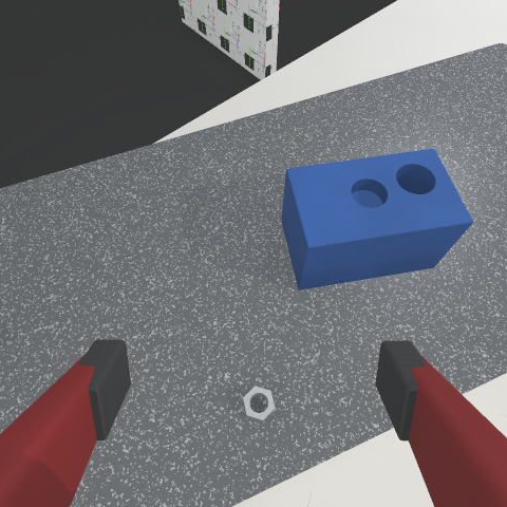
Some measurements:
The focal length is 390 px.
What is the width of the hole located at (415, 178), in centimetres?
2.3

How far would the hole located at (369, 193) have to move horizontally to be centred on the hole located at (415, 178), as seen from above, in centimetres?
3.1

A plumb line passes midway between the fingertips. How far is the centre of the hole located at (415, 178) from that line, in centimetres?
15.7

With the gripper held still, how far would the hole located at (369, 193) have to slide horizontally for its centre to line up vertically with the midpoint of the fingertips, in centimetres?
13.3

